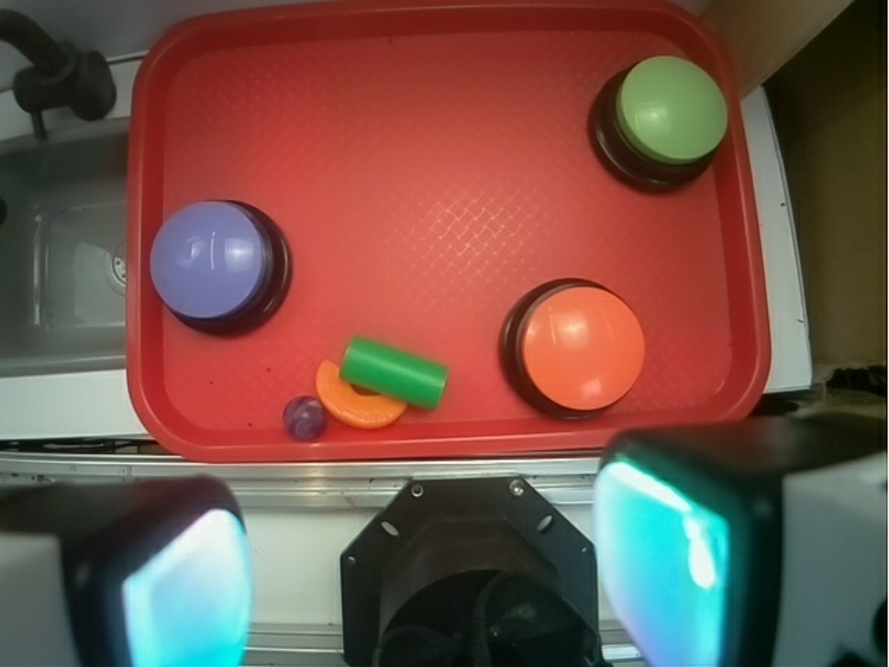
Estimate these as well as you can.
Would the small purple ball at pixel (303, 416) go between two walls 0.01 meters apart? no
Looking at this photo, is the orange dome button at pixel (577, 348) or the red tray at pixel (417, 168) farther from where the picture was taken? the red tray
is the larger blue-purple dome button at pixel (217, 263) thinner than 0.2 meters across yes
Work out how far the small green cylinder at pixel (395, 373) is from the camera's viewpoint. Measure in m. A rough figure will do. It's 0.29 meters away.
